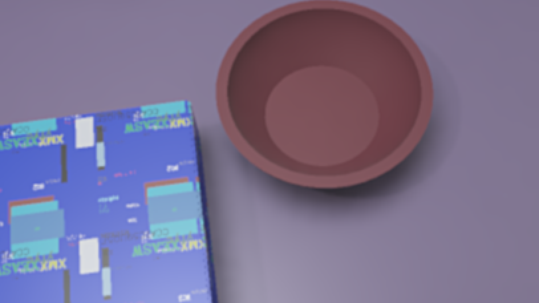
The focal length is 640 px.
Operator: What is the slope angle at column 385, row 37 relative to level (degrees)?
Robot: 65°
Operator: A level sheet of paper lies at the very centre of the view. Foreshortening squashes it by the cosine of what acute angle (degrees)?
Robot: 27°
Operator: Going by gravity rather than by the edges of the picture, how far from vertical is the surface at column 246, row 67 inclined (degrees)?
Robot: 31°
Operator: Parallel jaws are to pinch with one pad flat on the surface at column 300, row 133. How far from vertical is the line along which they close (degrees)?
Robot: 0°
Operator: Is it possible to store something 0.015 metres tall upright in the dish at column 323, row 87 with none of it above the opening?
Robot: yes
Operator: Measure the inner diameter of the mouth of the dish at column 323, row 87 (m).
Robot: 0.082 metres
